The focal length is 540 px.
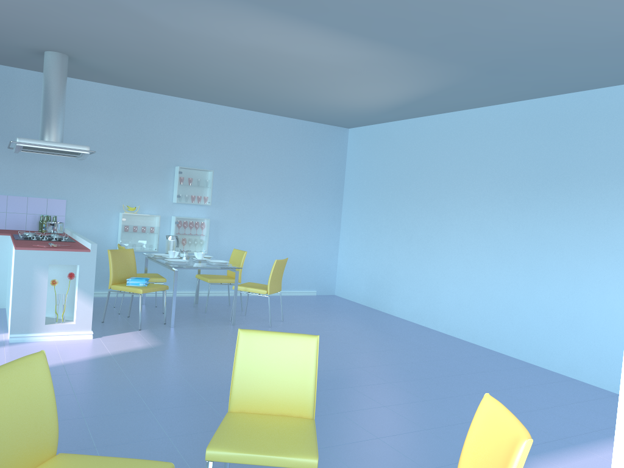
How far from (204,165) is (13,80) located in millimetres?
2295

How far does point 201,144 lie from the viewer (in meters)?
6.92

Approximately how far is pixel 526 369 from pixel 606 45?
2687 mm

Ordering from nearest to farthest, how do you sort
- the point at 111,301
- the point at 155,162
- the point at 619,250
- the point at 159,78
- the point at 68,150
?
the point at 619,250 < the point at 68,150 < the point at 159,78 < the point at 111,301 < the point at 155,162

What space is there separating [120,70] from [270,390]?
4443 mm

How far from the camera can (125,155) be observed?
6.46 m

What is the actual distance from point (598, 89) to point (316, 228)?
13.7 feet

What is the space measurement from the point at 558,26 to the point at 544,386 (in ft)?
8.75

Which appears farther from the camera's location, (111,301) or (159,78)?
(111,301)

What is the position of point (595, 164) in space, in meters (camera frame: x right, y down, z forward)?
(2.43, -0.60, 4.62)

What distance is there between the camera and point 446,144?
6.22 m

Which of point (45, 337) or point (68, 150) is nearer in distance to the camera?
point (45, 337)

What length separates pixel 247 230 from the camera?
24.1 feet

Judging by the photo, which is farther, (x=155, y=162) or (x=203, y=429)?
(x=155, y=162)

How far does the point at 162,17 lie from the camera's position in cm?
384

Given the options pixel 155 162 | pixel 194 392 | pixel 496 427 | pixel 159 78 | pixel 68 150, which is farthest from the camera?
pixel 155 162

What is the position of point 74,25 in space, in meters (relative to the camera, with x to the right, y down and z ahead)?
(-1.83, -1.61, 4.17)

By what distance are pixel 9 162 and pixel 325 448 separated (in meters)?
4.91

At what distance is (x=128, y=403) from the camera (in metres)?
3.19

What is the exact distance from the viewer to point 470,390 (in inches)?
157

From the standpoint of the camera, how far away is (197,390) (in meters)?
3.50

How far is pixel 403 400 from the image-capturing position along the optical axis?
364 centimetres

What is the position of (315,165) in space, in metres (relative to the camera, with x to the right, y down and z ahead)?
(0.05, -0.99, 7.80)
